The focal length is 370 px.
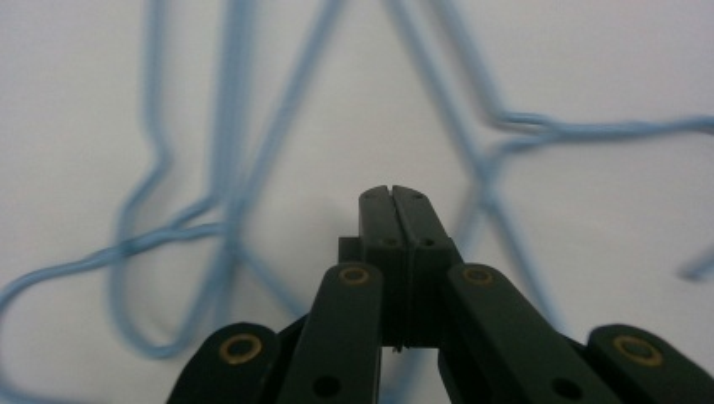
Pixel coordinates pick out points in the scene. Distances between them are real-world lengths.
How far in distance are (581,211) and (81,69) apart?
0.21 m

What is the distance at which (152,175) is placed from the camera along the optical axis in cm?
14.6

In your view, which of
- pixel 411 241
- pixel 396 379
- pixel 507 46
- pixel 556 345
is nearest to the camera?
pixel 556 345

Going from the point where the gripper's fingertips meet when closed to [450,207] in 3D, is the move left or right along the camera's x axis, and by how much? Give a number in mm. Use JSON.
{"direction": "right", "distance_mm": 26}

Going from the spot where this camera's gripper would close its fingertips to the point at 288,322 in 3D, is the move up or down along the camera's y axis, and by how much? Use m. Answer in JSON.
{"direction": "down", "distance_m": 0.037}

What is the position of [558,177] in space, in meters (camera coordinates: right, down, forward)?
(0.075, -0.009, 0.136)

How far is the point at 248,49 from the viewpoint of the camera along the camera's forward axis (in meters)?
0.15

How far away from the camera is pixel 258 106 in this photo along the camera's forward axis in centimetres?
14.9

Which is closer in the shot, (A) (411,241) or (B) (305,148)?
(A) (411,241)

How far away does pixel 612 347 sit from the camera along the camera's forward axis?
0.180 feet

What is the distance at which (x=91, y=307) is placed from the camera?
137 mm

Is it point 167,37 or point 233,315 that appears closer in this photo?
point 233,315

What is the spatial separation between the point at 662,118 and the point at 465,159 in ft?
0.25

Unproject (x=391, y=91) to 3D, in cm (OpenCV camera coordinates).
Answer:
(1.4, -4.4, 14.7)

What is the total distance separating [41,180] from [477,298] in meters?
0.17

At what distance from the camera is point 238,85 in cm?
15.1

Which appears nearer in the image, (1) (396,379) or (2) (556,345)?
(2) (556,345)

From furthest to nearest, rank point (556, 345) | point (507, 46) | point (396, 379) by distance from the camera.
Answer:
point (507, 46), point (396, 379), point (556, 345)

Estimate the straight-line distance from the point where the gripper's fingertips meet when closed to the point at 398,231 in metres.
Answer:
0.03

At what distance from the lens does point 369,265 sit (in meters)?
0.07

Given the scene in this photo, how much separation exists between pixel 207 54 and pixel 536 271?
15.6 centimetres

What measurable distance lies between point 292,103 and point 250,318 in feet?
0.28

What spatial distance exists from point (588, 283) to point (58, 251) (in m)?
0.20

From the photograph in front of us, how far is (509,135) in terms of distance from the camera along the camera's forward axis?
0.460 ft

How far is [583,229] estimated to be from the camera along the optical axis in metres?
0.13

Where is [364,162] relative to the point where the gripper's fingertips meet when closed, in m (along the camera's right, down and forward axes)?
(-0.006, -0.022, 0.029)

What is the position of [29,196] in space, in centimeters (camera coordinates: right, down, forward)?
(-13.3, -0.2, 14.7)
